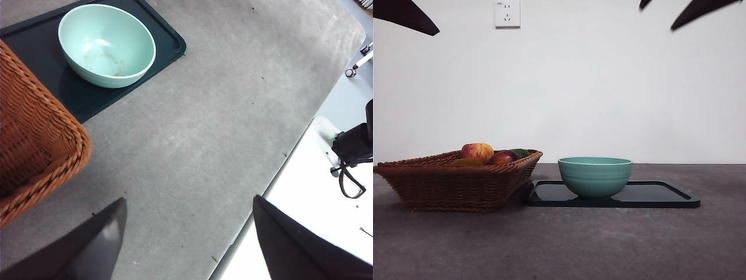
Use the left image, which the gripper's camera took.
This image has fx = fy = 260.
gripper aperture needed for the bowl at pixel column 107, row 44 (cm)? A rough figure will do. 12 centimeters
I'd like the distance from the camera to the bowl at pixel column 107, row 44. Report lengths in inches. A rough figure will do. 16 inches
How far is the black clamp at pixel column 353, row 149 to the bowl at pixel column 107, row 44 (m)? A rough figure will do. 0.45 meters
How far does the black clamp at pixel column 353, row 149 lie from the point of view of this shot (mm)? 469 millimeters
